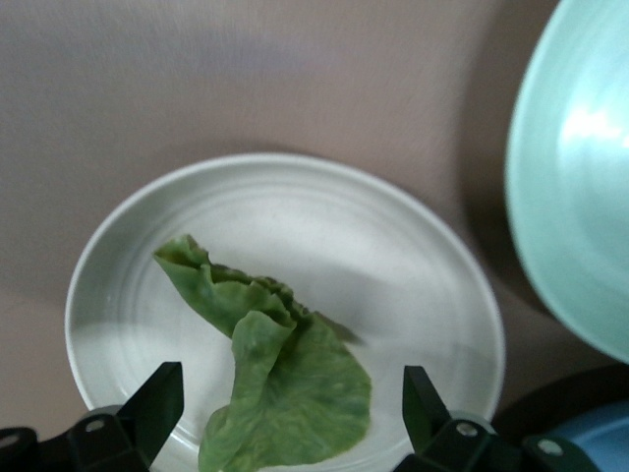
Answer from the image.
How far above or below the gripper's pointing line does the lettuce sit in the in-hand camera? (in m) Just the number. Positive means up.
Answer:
-0.024
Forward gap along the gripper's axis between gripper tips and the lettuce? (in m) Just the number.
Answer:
0.023
